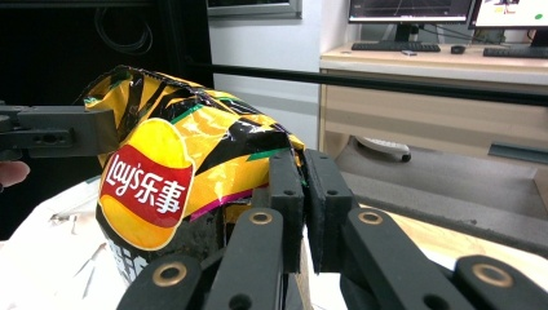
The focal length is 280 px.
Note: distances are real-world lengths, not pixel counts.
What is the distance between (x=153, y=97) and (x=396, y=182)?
1716 mm

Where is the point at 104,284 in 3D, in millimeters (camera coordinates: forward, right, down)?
(377, -229, 176)

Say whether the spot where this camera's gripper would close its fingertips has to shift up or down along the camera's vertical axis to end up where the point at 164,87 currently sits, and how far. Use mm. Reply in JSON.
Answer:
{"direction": "up", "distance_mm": 41}

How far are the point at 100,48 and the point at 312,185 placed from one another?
1543 mm

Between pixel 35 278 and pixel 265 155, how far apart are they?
0.447 metres

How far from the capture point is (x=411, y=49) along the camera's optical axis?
54.55 inches

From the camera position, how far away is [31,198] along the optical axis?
1189 millimetres

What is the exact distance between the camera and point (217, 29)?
63.20 inches

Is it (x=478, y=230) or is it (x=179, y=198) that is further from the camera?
(x=478, y=230)

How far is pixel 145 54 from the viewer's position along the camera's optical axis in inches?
57.47

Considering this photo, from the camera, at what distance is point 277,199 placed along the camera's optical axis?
7.7 cm

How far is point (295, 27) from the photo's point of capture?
4.578 ft

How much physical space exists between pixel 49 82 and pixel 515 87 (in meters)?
1.841

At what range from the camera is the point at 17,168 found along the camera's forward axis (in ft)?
0.517

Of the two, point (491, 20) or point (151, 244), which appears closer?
point (151, 244)

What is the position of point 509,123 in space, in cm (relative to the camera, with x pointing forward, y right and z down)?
(114.5, 97.1, -12.9)

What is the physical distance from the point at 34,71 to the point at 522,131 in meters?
1.975

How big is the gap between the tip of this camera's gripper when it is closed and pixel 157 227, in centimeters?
6.7

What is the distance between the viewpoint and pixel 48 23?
3.663 ft

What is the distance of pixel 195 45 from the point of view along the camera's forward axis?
1.464 metres

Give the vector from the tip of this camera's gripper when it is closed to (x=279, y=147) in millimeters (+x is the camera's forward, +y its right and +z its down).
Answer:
(4, -6, -9)

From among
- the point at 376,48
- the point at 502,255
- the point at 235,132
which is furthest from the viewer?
the point at 376,48

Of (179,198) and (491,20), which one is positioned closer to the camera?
(179,198)

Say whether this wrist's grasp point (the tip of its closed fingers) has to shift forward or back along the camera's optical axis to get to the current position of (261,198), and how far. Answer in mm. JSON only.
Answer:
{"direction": "back", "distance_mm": 24}

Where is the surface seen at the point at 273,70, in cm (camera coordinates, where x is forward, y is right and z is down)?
(125.6, -0.1, -37.8)

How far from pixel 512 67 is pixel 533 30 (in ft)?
1.241

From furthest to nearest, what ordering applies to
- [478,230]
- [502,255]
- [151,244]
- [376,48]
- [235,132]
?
[376,48] > [478,230] > [502,255] > [151,244] > [235,132]
